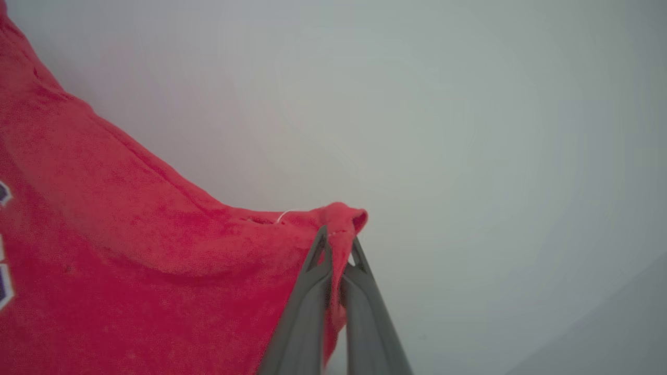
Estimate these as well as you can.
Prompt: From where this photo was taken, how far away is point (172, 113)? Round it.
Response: ~0.24 m.

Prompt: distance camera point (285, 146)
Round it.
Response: ~0.22 m.

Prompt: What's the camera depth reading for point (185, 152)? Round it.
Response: ~0.24 m.

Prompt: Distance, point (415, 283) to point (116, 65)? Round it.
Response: ~0.37 m.

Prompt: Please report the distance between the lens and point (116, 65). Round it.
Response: ~0.25 m.

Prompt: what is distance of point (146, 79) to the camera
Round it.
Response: ~0.25 m.

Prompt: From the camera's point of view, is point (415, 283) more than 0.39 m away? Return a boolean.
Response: False

